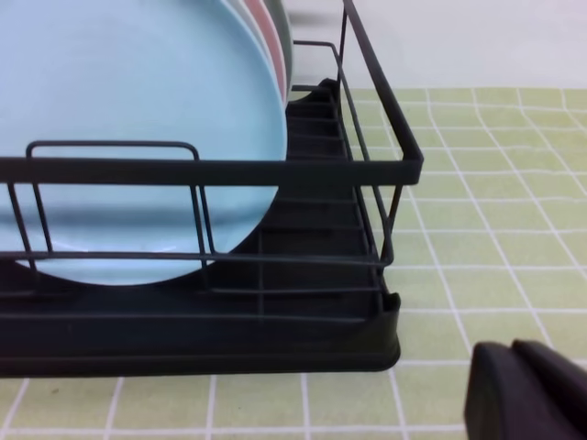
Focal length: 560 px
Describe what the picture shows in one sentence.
A black rack holds a light blue plate with pink and green ones behind it, on a pale green surface with a grid of white lines, and part of a dark gripper shows at the lower right.
Camera-to-pixel (x=279, y=154) range?
296 mm
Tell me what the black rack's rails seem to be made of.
Black-coated metal
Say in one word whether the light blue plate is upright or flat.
Upright
How far is pixel (x=266, y=408) away from the plate at (x=138, y=119)?
163 mm
Please tell me the depth of pixel (x=373, y=19) as seen from the camera.
509 mm
